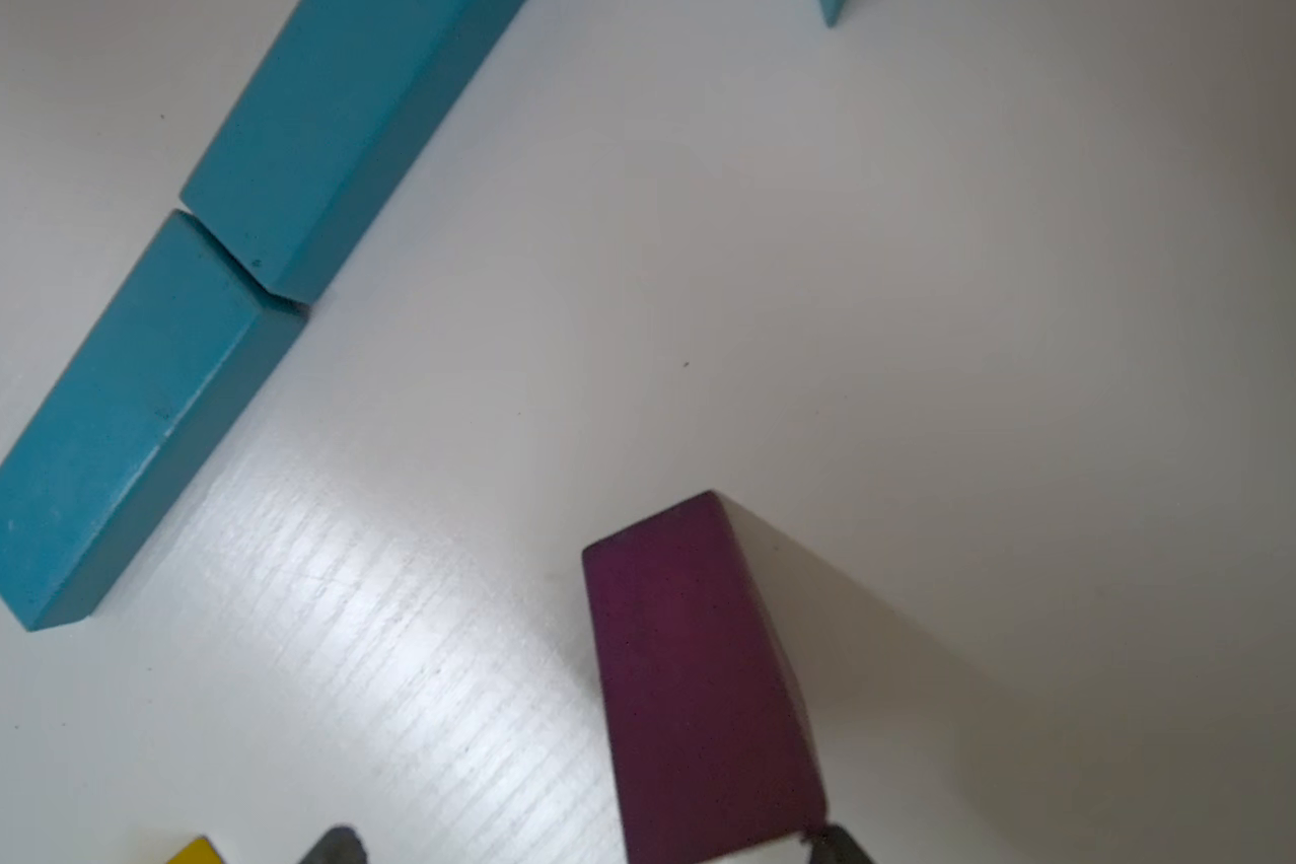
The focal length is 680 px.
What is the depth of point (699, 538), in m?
0.119
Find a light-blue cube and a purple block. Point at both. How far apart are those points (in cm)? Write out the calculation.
Light-blue cube: pixel (191, 336), depth ≈ 13.9 cm
Purple block: pixel (718, 780), depth ≈ 9.2 cm
Offset across the image ≈ 11.7 cm
Depth offset = 13.9 − 9.2 = 4.7 cm
Distance = √(offset across the image² + depth offset²) = √(11.7² + 4.7²) = 12.6 cm
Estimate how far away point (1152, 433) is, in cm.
11.4
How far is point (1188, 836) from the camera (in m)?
0.116
